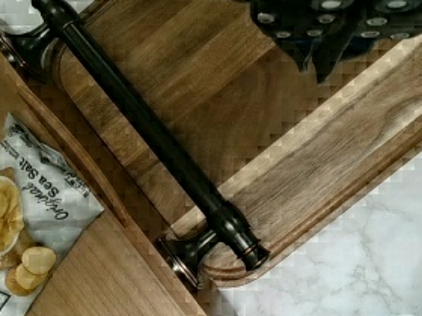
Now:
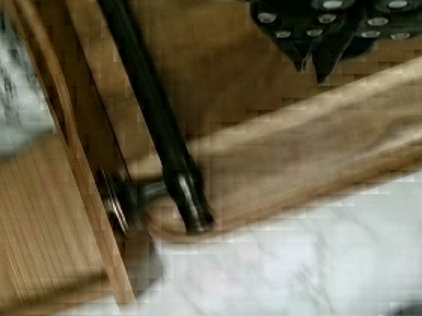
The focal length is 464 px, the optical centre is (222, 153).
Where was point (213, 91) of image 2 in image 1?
[223, 136]
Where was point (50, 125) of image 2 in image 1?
[96, 213]
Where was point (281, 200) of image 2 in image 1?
[315, 212]
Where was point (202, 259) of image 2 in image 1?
[264, 287]
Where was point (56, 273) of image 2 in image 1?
out of view
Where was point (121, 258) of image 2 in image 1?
[200, 308]
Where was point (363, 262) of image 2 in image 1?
[406, 242]
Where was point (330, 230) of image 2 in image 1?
[367, 224]
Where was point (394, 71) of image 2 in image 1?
[373, 68]
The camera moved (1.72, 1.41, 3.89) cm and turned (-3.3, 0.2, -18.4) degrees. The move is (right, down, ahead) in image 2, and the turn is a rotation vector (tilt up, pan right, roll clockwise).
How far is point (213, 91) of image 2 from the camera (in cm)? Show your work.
Same point in image 1: (223, 136)
Lens distortion: small
Corrected for the turn = (223, 136) rotated by (3.3, -0.2, 18.4) degrees = (231, 111)
Shift in y = 111 - 91 = 20 px
Pixels from centre = 111 - 153 = -42 px
Depth = (focal length × move down - pixels from centre × move ahead) / shift = (464 × 1.41 - (-42) × 3.89) / 20 = (654.24 - (-163.38)) / 20 = 817.62 / 20 = 40.9 cm
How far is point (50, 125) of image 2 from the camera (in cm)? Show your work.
Same point in image 1: (96, 213)
Lens distortion: small
Corrected for the turn = (96, 213) rotated by (3.3, -0.2, 18.4) degrees = (86, 144)
Shift in x = 86 - 50 = 36 px
Pixels from centre = 86 - 222 = -136 px
Depth = (focal length × move right - pixels from centre × move ahead) / shift = (464 × 1.72 - (-136) × 3.89) / 36 = (798.08 - (-529.04)) / 36 = 1327.12 / 36 = 36.9 cm
